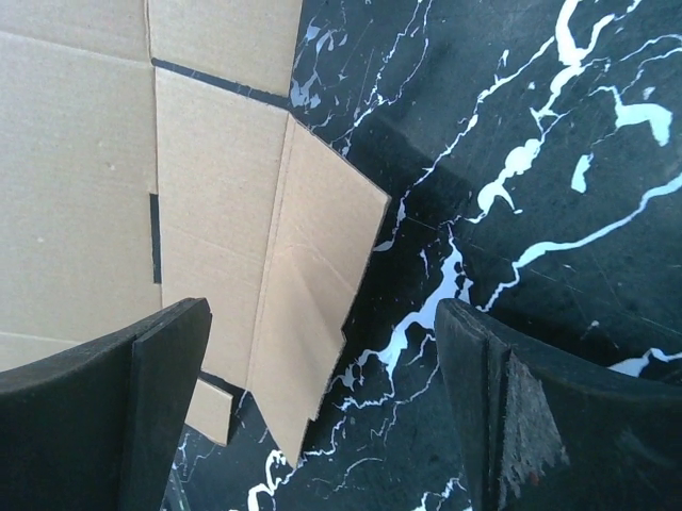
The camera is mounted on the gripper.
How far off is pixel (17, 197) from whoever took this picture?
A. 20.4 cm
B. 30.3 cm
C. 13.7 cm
A

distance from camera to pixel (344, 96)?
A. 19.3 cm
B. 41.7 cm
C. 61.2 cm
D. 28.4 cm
A

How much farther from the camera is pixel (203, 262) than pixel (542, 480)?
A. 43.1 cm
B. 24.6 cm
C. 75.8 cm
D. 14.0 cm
D

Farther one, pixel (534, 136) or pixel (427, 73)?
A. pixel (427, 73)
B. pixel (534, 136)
A

